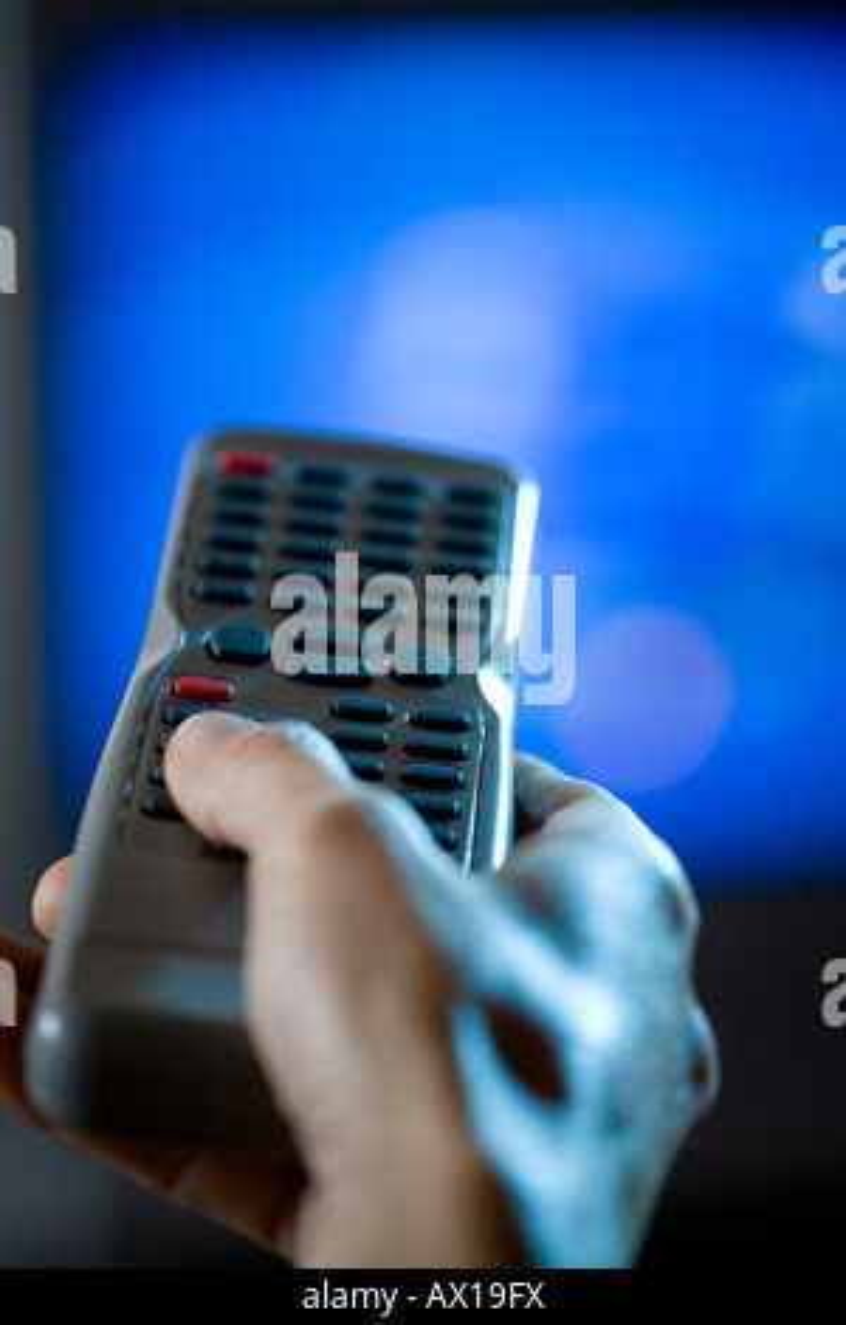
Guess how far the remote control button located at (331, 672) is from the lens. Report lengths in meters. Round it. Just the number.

0.40

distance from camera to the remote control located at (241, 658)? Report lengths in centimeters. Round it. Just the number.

41

